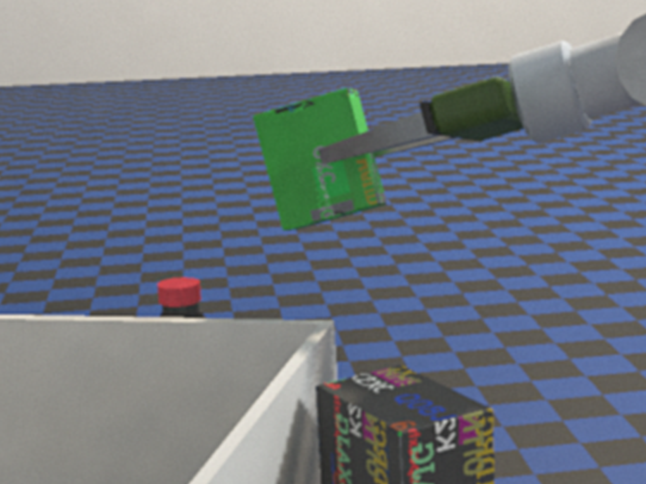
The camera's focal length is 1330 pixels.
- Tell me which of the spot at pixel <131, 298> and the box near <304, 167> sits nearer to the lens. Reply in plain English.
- From the camera's viewpoint, the closer of the spot at pixel <131, 298> and the box near <304, 167> is the box near <304, 167>.
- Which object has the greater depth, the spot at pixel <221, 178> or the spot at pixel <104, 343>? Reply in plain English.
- For the spot at pixel <221, 178> versus the spot at pixel <104, 343>, the deeper object is the spot at pixel <221, 178>.
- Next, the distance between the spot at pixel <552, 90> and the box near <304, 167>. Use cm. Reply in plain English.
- Between the spot at pixel <552, 90> and the box near <304, 167>, the distance is 19.1 cm.
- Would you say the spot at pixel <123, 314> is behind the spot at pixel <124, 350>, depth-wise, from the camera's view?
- yes
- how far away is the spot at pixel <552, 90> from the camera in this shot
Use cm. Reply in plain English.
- Measured from the camera, the spot at pixel <552, 90> is 88.6 cm away.
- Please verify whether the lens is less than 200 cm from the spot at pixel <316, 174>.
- yes
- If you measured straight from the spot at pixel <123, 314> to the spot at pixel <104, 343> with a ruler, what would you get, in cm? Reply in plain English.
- The spot at pixel <104, 343> lies at a distance from the spot at pixel <123, 314> of about 63.6 cm.
